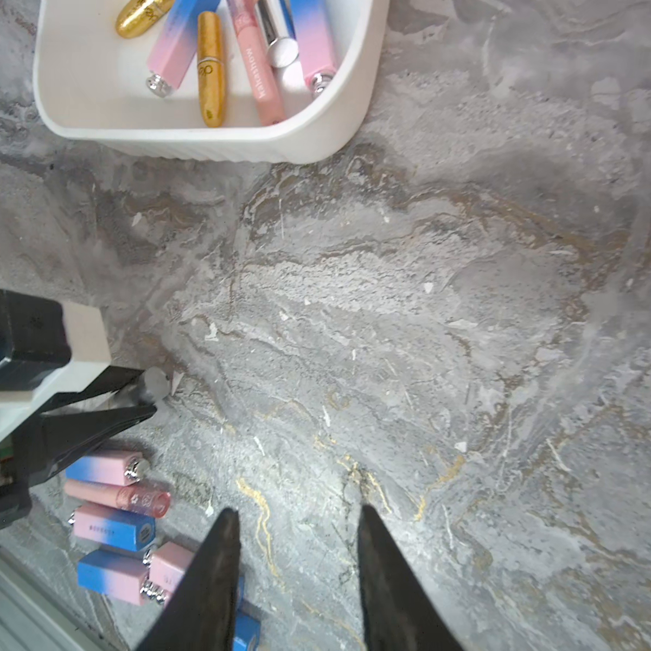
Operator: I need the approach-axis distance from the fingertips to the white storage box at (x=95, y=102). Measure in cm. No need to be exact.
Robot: 26 cm.
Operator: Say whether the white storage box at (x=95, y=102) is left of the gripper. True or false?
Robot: True.
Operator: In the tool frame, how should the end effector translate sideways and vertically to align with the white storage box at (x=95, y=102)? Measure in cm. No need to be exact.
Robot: Left 16 cm, up 10 cm.
